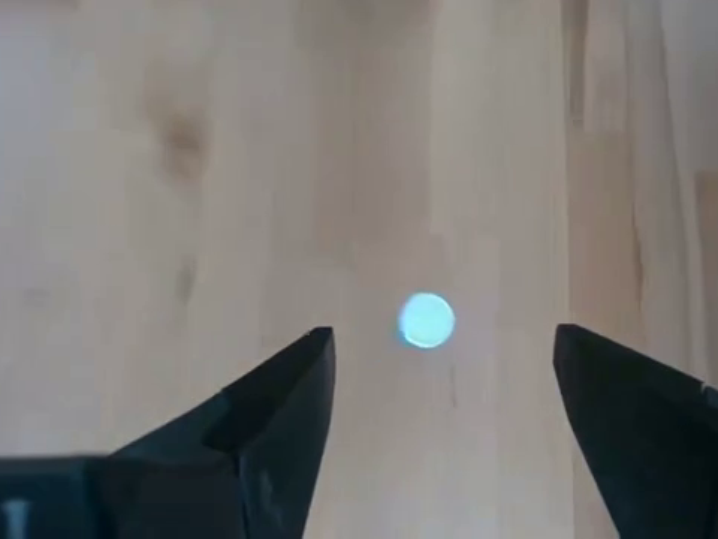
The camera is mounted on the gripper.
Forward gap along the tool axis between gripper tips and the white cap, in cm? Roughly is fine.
12

